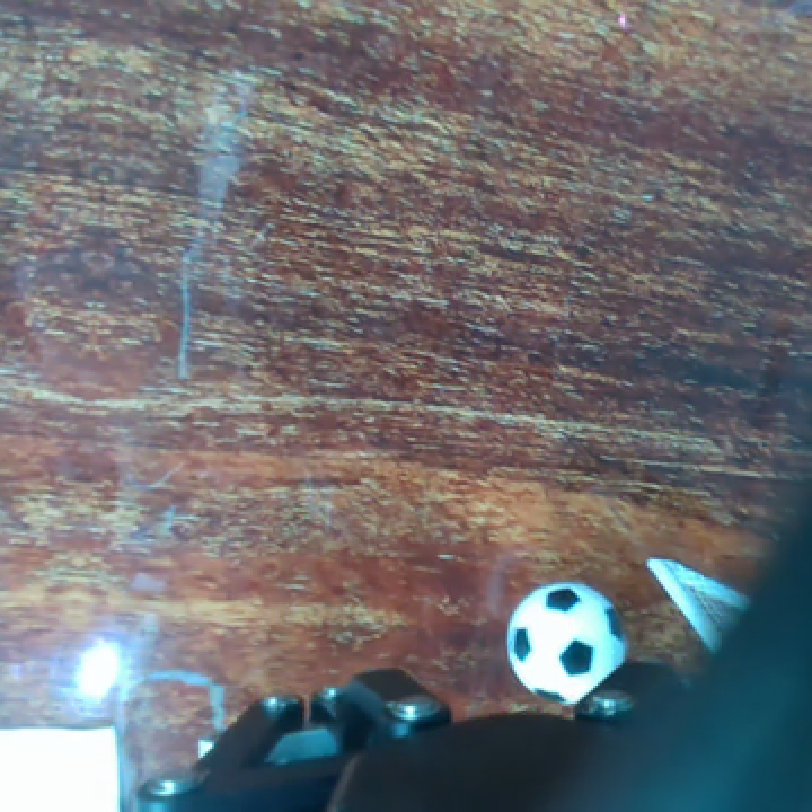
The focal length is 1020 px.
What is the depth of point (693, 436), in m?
0.325
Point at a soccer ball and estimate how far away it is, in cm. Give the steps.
Location: (562, 634)
Opposite edges: (521, 681), (604, 598)
Size in pixels = √((604 - 521)² + (681 - 598)²) = 117 px
Real size ≈ 3.5 cm
Depth = focal length · real size / size in pixels = 1020 · 3.5 / 117 = 30.5 cm
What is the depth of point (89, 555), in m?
0.293
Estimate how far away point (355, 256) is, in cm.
28.6
